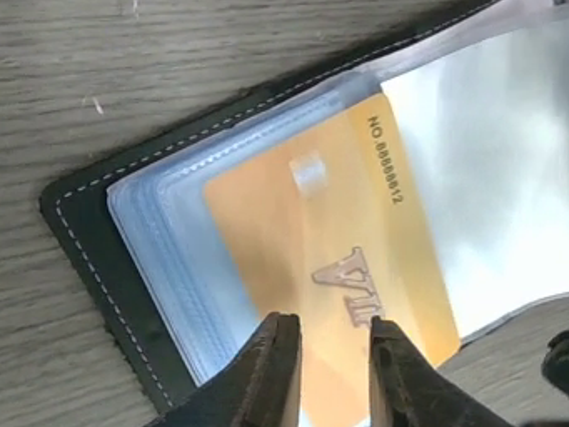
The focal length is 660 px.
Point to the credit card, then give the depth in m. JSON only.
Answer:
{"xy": [329, 242], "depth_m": 0.168}

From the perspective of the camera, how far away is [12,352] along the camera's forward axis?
15.1 centimetres

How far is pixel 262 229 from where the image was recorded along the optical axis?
0.160 m

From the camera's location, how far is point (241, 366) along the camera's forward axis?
11.0 cm

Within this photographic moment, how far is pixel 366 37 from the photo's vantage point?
17.2cm

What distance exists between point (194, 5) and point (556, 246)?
131 mm

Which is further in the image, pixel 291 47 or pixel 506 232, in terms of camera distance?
pixel 506 232

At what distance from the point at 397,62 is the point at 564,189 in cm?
7.1

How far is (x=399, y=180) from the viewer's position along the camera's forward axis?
17.4 centimetres

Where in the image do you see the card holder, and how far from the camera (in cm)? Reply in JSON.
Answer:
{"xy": [74, 205], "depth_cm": 14.6}

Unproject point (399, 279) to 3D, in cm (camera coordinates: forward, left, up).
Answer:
(18.1, -3.2, -1.8)

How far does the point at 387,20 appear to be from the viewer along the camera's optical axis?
17.4cm

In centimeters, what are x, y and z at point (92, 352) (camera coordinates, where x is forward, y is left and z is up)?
(15.9, 4.5, -3.3)

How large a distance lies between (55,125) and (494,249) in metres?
0.127

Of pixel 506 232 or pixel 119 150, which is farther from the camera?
pixel 506 232

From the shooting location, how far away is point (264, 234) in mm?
161

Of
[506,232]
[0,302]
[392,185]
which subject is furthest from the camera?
[506,232]

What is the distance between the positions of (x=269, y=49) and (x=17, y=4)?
0.055m

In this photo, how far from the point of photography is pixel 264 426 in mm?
84
